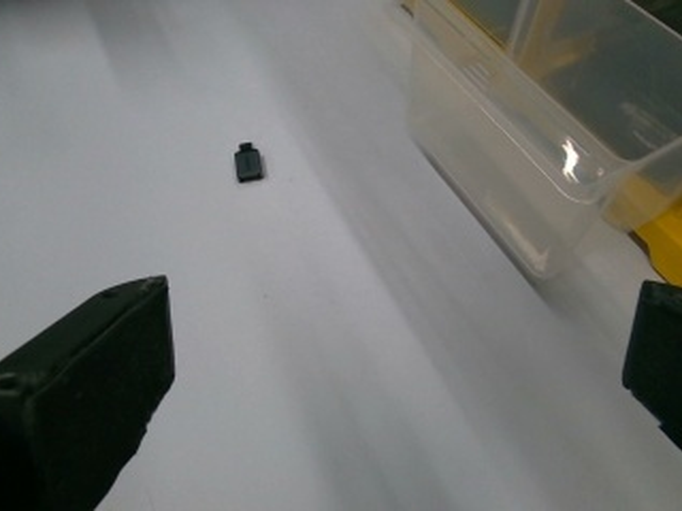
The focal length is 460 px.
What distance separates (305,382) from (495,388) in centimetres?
8.4

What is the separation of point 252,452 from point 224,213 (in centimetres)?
12.5

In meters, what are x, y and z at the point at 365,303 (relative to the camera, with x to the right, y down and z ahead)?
(0.012, 0.023, 0.226)

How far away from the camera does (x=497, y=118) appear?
6.26 inches

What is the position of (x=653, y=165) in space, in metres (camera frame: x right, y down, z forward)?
(0.099, -0.029, 0.143)

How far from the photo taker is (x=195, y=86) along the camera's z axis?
12.17 inches

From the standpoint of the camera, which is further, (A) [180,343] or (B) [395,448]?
(A) [180,343]

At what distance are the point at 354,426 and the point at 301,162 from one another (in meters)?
0.15

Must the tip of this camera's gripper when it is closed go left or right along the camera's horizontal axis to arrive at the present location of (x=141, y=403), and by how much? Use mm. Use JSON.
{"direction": "left", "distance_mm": 45}

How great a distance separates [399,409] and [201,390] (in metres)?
0.09

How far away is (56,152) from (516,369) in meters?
0.29

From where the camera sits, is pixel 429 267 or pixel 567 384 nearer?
pixel 567 384

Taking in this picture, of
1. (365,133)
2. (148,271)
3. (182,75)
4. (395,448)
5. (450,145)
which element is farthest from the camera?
(182,75)

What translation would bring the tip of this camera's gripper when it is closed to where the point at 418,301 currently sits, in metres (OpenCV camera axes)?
(0.027, 0.016, 0.113)

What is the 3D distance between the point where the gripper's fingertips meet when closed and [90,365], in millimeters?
67

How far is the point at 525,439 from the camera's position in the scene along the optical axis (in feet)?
0.63

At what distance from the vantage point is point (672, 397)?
0.08 metres

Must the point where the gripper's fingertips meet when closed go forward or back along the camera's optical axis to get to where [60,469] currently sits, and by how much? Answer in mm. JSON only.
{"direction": "back", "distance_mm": 53}

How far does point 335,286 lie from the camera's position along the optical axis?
0.23 meters

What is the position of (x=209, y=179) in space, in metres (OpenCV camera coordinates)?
(-0.075, -0.044, 0.268)

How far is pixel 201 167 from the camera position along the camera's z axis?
0.27 metres

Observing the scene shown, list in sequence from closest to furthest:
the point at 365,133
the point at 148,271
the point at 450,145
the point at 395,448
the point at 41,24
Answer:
the point at 395,448, the point at 450,145, the point at 148,271, the point at 365,133, the point at 41,24

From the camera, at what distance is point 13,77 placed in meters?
0.32

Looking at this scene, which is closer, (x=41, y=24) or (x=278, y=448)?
(x=278, y=448)

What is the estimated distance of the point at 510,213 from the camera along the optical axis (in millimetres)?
197

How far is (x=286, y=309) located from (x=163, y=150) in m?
0.13

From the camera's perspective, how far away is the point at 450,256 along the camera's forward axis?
9.35 inches
